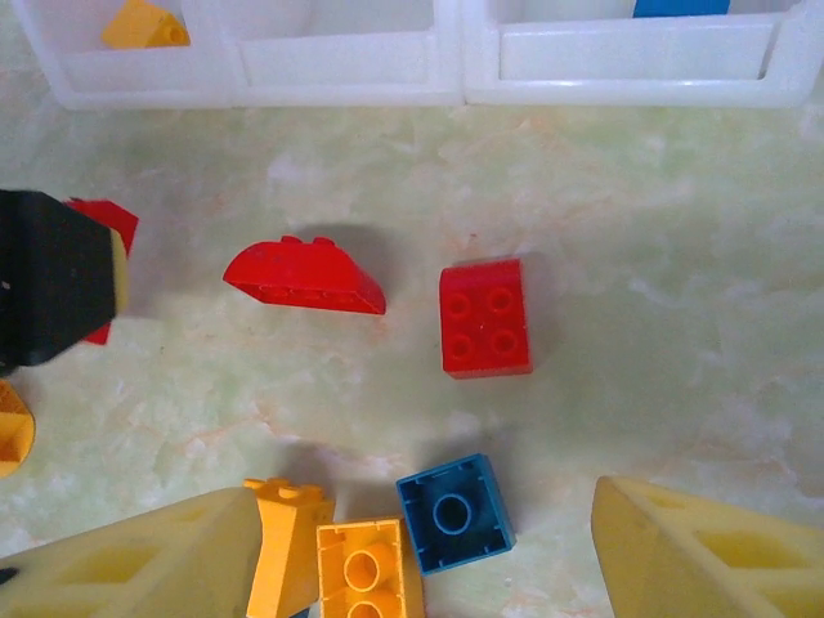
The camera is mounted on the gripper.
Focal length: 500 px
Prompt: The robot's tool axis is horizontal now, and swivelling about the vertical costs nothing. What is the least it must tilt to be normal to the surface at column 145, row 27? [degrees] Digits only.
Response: 88

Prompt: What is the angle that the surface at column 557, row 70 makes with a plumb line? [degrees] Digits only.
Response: 45

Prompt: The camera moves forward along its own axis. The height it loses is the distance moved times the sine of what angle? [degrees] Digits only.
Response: 66

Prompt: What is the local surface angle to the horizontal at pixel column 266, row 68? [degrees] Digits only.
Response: 46

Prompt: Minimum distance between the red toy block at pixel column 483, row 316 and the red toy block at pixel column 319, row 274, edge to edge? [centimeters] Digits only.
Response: 2.8

